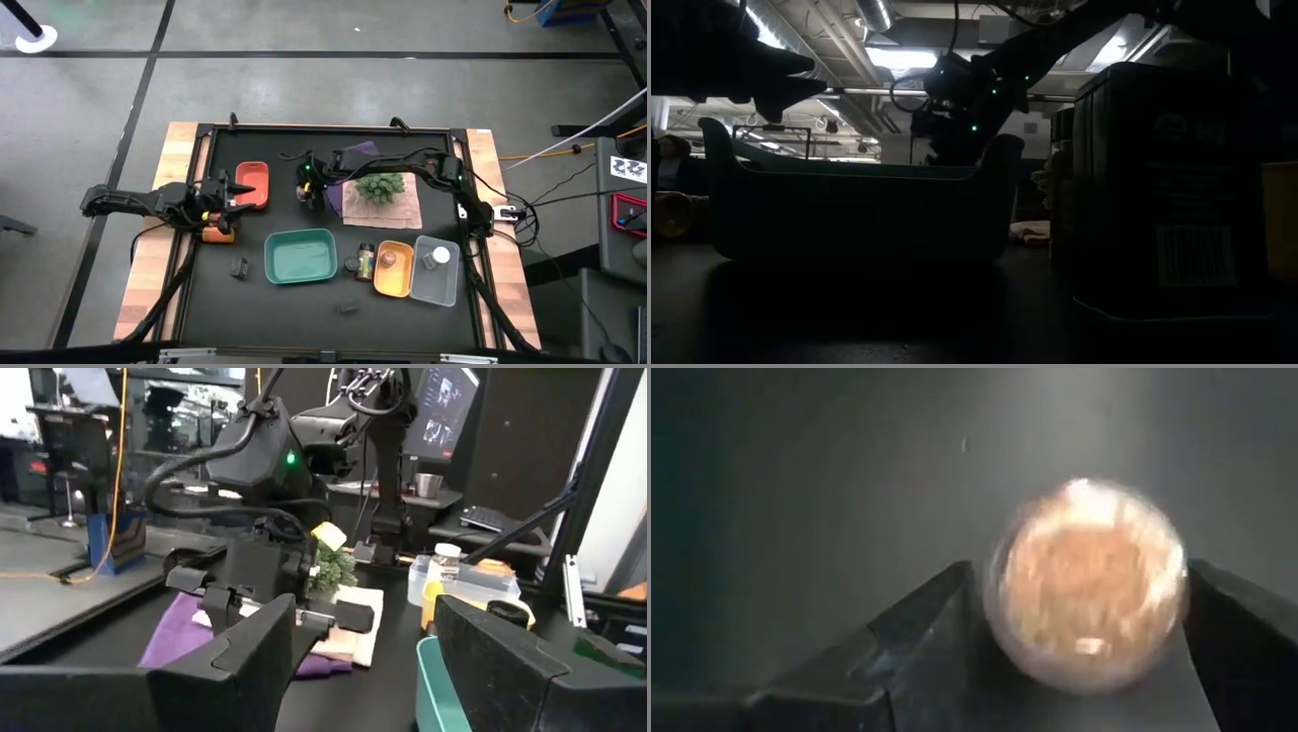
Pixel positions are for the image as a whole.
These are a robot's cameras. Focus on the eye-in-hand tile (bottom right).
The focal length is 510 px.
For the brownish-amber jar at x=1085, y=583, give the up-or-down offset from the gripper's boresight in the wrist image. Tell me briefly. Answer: Approximately 6 mm up.
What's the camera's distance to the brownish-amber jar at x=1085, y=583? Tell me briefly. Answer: Approximately 99 mm.
